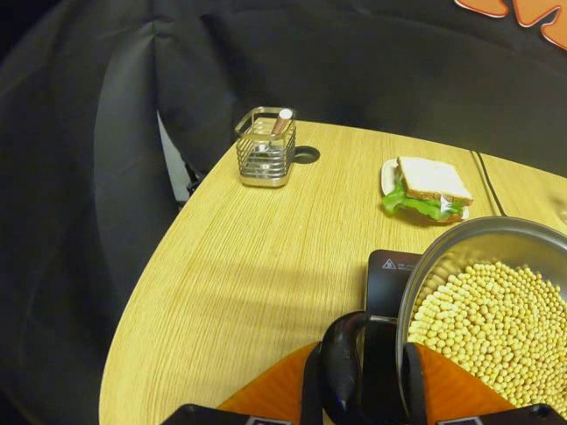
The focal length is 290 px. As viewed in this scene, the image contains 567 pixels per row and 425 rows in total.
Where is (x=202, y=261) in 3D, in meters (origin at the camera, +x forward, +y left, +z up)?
(0.325, 0.100, -0.064)

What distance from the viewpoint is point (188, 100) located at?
725 millimetres

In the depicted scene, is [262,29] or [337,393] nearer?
[337,393]

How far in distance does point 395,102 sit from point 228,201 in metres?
0.443

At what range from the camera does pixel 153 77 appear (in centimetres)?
64.2

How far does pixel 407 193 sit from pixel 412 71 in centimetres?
35.5

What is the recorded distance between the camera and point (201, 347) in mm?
243

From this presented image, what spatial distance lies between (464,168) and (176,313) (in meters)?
0.571

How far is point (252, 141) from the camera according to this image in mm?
396

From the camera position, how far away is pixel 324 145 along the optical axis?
1.725 feet

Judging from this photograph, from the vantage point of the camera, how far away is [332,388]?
94 millimetres

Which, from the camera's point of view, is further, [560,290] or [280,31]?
[280,31]

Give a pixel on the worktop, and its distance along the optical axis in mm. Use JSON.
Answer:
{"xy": [240, 259], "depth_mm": 326}

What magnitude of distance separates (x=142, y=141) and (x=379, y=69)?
60.2 cm

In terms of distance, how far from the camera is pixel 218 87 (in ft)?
2.269

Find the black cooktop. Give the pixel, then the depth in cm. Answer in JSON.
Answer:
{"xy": [388, 282], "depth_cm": 23.5}

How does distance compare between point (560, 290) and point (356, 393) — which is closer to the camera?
point (356, 393)

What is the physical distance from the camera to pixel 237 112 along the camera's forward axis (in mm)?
731

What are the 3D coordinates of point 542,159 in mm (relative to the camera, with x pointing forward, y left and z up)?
(499, -669, 181)
